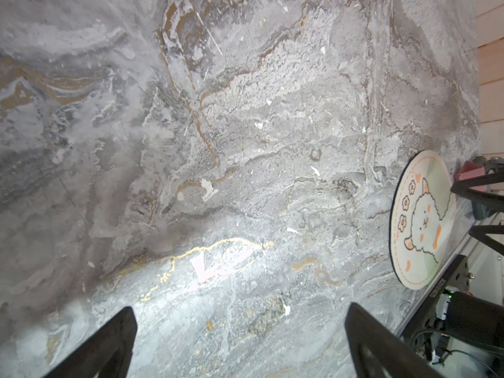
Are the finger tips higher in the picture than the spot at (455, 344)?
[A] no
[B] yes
B
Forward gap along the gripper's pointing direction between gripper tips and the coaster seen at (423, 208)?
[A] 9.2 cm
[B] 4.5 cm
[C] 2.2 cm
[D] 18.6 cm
D
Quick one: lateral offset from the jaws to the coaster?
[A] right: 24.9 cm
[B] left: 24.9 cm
A
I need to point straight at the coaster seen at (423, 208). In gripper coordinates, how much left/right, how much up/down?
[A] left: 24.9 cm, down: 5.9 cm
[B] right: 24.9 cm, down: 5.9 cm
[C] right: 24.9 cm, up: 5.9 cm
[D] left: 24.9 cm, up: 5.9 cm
B
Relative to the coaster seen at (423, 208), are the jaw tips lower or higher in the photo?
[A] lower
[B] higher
A
